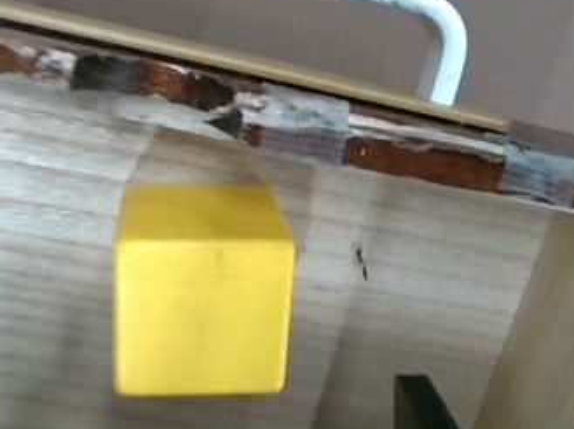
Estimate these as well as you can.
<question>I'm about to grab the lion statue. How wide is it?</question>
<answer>The camera can't see the lion statue from here.</answer>
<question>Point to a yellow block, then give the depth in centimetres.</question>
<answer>(203, 288), 17.5 cm</answer>
